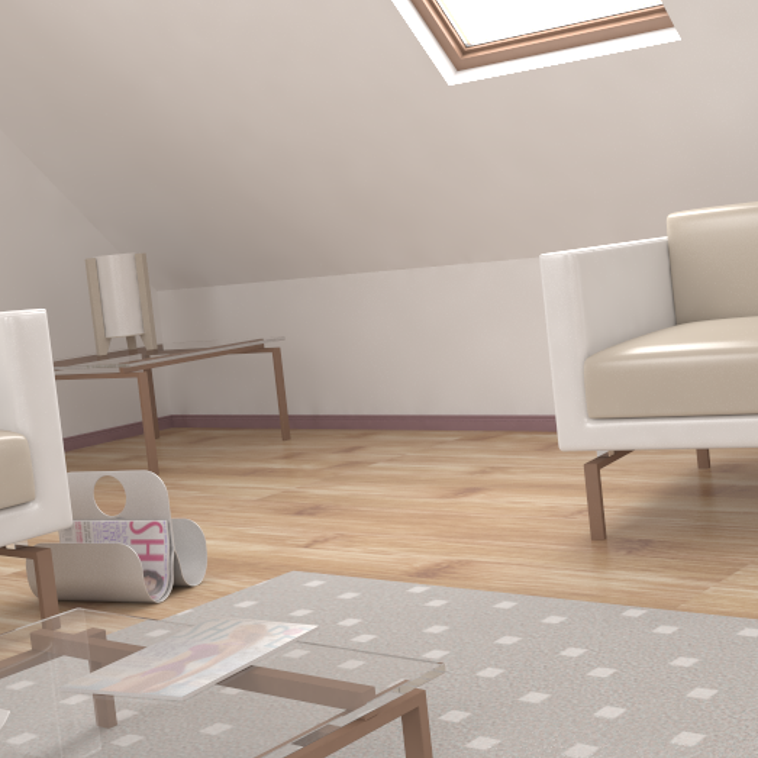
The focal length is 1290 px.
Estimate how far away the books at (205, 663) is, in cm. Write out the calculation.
Edge pixels: (64, 689), (314, 626)
True span ≈ 33.0 cm
Span in pixels = sqrt((314 - 64)^2 + (689 - 626)^2) = 258 px
Depth = focal length * true span / span in pixels = 1290 * 33.0 / 258 = 165.0 cm
